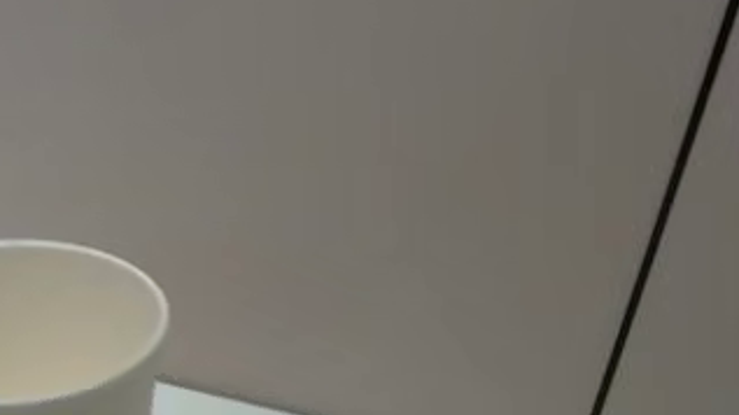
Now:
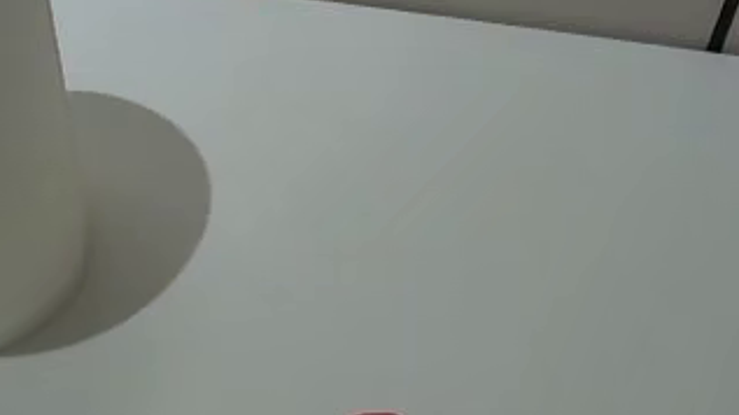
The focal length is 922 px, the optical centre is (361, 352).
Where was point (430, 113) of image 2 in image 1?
out of view
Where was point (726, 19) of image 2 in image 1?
out of view
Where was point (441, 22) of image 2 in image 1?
out of view
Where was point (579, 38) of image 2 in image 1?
out of view
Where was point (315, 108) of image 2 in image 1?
out of view
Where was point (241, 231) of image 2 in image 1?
out of view
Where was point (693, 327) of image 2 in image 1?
out of view
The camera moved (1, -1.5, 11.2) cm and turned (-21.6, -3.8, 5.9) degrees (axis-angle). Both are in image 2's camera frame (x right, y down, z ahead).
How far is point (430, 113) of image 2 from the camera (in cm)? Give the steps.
Match in image 1: out of view, so can't triangulate
Depth by eye ≈ 26.5 cm
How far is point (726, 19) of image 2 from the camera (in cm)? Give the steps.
Match in image 1: out of view, so can't triangulate
Depth by eye ≈ 27.8 cm
